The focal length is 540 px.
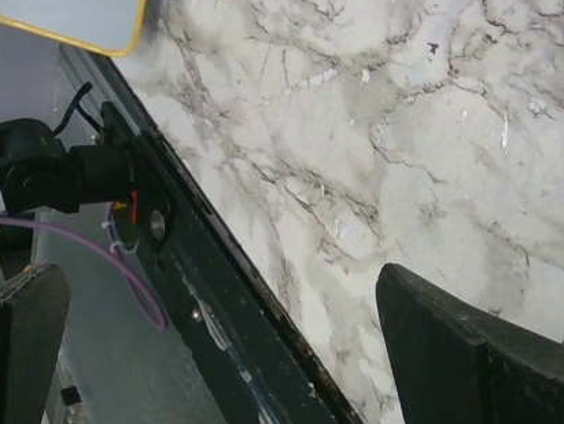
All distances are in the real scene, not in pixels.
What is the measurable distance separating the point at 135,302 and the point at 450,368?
56.7 centimetres

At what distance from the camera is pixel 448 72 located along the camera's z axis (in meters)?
0.272

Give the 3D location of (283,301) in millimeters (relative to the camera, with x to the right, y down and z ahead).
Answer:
(0, 66, 399)

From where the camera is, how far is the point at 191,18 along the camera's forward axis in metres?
0.459

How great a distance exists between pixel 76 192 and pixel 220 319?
0.630ft

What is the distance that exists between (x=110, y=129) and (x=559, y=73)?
1.615 feet

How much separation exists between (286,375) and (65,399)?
59.9 centimetres

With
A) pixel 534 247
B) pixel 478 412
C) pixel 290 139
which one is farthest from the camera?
pixel 290 139

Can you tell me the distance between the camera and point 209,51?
1.451ft

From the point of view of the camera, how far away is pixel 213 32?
433mm

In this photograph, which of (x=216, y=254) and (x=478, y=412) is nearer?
(x=478, y=412)

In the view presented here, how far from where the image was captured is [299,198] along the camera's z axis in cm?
37.1

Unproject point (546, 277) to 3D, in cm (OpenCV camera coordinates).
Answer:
(11.6, 2.9, 24.6)

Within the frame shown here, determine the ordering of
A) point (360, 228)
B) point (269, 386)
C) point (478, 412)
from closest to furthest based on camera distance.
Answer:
point (478, 412)
point (360, 228)
point (269, 386)

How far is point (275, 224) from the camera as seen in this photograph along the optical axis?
397 mm

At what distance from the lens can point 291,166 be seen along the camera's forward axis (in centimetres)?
37.6

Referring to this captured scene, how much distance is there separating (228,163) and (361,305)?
0.168 m

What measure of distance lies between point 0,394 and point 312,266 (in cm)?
27.7

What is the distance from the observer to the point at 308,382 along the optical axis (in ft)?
1.271

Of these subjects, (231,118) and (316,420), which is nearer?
(316,420)

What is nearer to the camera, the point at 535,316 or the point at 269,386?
the point at 535,316

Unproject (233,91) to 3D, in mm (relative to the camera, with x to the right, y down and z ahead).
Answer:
(-38, -95, 419)

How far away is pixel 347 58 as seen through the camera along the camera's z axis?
32.3 cm
